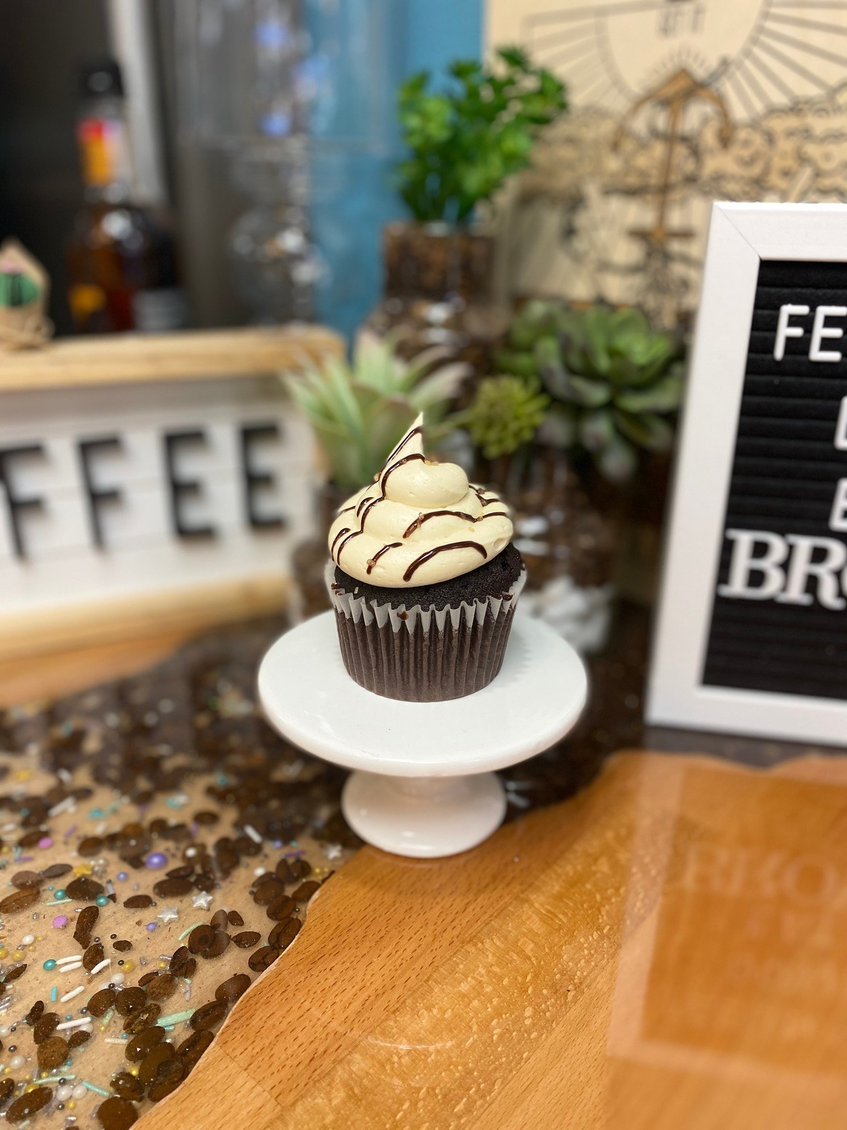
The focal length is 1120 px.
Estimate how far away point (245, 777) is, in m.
0.495
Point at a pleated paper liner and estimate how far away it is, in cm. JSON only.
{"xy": [422, 643], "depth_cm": 41.5}
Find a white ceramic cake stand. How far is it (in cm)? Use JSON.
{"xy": [421, 739], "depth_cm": 40.8}
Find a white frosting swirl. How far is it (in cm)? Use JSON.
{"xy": [417, 522], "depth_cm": 40.1}
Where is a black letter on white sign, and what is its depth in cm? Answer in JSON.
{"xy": [90, 485], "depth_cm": 59.3}
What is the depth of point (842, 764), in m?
0.505
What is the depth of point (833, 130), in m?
0.509
